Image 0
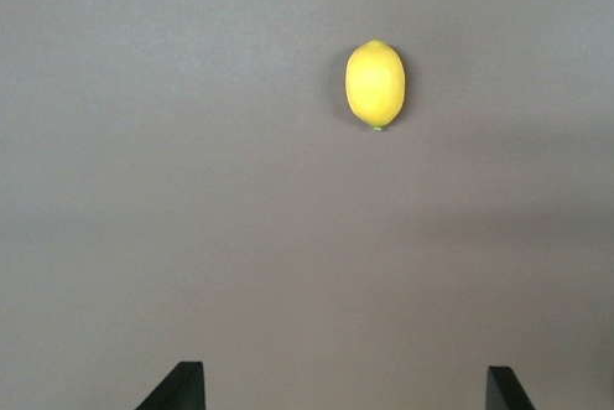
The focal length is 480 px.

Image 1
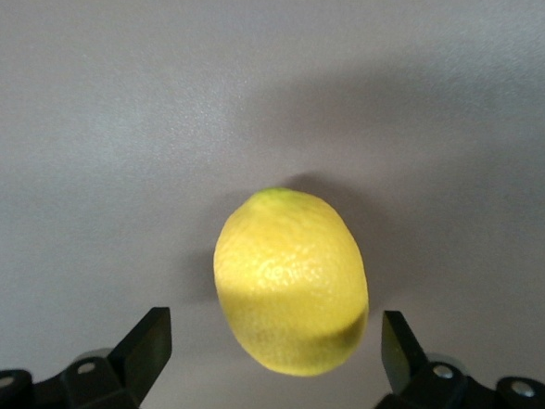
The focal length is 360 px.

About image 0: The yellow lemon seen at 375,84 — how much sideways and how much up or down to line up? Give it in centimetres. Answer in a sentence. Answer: To center the yellow lemon seen at 375,84 on the tool axis, the gripper moves 0.9 centimetres right and 15.8 centimetres up.
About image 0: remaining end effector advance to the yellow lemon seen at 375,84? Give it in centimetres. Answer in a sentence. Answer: The forward distance from the fingertips along the tool axis to the yellow lemon seen at 375,84 is 33.2 centimetres.
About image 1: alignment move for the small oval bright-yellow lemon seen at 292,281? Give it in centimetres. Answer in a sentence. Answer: In the plane normal to the approach direction, the tool must move to align with the small oval bright-yellow lemon seen at 292,281 by 0.8 centimetres right and 3.5 centimetres up.
